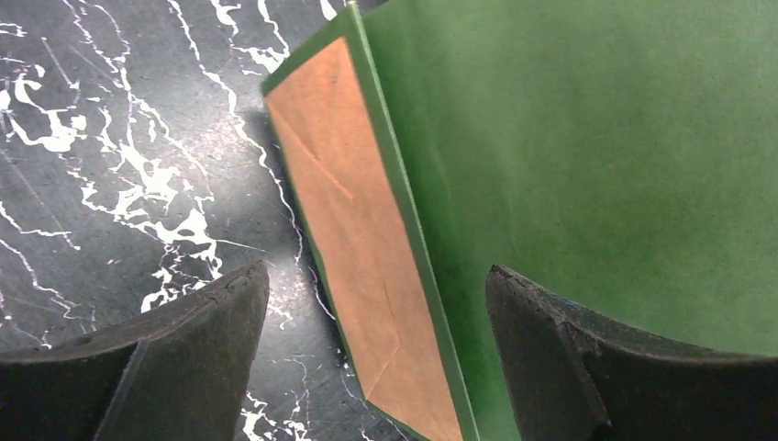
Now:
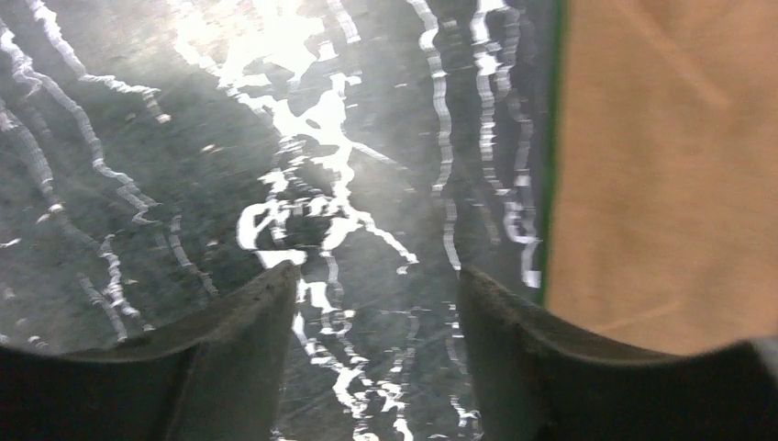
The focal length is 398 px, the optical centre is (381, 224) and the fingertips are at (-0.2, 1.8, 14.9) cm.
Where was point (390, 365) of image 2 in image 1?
[292, 405]
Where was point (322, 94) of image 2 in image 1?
[187, 212]
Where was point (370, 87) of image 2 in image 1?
[221, 202]
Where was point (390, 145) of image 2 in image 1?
[246, 236]
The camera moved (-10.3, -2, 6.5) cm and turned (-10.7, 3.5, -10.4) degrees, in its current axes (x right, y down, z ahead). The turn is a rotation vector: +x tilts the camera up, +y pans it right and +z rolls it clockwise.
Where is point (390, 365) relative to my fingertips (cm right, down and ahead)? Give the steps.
Same point in image 1: (292, 405)
Lens distortion: small
Corrected for the turn = (292, 405) rotated by (10.7, -3.5, 10.4) degrees = (249, 304)
Shift in x = 249 - 390 = -141 px
Pixels from centre = 249 - 381 = -132 px
Depth = (focal length * move right - pixels from centre * move ahead) / shift = (398 * (-10.3) - (-132) * 6.5) / (-141) = (-4099.4 - (-858)) / (-141) = -3241.4 / (-141) = 23.0 cm
Right of the camera = (x - centre x) * depth / focal length = (390 - 381) * 23.0 / 398 = 0.5 cm
Down from the camera = (y - centre y) * depth / focal length = (365 - 224) * 23.0 / 398 = 8.1 cm
Offset = (right, down, depth) - fingertips = (0.5, 8.1, 23.0) - (-0.2, 1.8, 14.9) = (0.7, 6.3, 8.1) cm
Would the fingertips close on that exact spot? no
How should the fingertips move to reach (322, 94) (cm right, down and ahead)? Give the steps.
Same point in image 1: (187, 212)
Lens distortion: small
Corrected for the turn = (187, 212) rotated by (10.7, -3.5, 10.4) degrees = (162, 95)
Shift in x = 162 - 322 = -160 px
Pixels from centre = 162 - 381 = -219 px
Depth = (focal length * move right - pixels from centre * move ahead) / shift = (398 * (-10.3) - (-219) * 6.5) / (-160) = (-4099.4 - (-1423.5)) / (-160) = -2675.9 / (-160) = 16.7 cm
Right of the camera = (x - centre x) * depth / focal length = (322 - 381) * 16.7 / 398 = -2.5 cm
Down from the camera = (y - centre y) * depth / focal length = (94 - 224) * 16.7 / 398 = -5.5 cm
Offset = (right, down, depth) - fingertips = (-2.5, -5.5, 16.7) - (-0.2, 1.8, 14.9) = (-2.3, -7.3, 1.8) cm
Would the fingertips close on that exact spot? no
